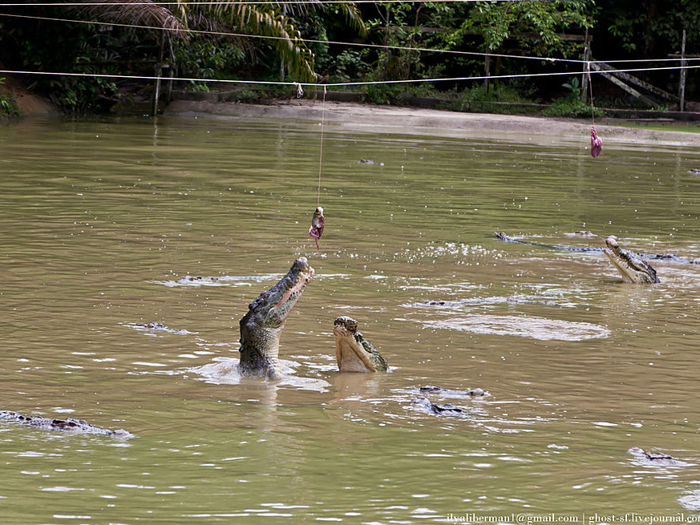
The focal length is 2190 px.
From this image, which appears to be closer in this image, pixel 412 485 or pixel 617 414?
pixel 412 485

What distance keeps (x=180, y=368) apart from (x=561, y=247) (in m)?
10.3

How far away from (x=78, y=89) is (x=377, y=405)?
137 ft

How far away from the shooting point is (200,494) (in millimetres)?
9016

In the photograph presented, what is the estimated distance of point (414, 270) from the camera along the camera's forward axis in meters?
19.7

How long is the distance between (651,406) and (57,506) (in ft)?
14.6

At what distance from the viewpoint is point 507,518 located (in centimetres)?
865

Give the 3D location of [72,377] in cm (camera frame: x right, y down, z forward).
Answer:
(-155, 64, 1228)

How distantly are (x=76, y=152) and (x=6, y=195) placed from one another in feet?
31.6

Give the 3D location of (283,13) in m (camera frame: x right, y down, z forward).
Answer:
(-1.56, -5.86, 51.53)

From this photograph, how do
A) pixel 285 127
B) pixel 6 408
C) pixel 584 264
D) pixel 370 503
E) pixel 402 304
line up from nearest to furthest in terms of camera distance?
pixel 370 503
pixel 6 408
pixel 402 304
pixel 584 264
pixel 285 127

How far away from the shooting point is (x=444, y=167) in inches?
1427

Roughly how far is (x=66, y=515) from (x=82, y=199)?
57.7ft

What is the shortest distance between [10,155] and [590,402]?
22.1m

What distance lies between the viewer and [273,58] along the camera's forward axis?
206 ft

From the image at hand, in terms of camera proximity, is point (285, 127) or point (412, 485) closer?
point (412, 485)

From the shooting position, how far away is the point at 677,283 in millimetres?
19403

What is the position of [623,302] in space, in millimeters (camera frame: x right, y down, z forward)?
(2207, 324, 17700)

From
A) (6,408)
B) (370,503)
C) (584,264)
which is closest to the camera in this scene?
(370,503)

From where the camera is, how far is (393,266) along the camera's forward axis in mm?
19953

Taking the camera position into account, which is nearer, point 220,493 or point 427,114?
point 220,493

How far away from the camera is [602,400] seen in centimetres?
1223

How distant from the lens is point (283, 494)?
358 inches
